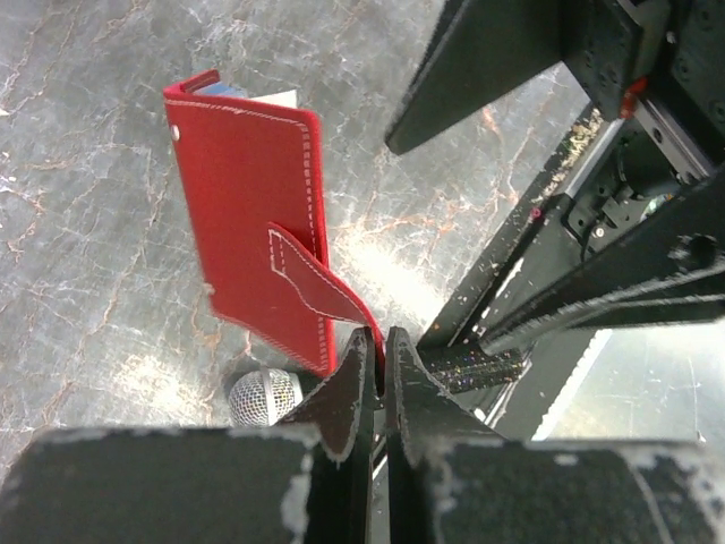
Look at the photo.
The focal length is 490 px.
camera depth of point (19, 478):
0.033 m
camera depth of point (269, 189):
0.171 m
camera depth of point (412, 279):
0.411 m
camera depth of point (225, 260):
0.205 m
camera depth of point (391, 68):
0.400 m
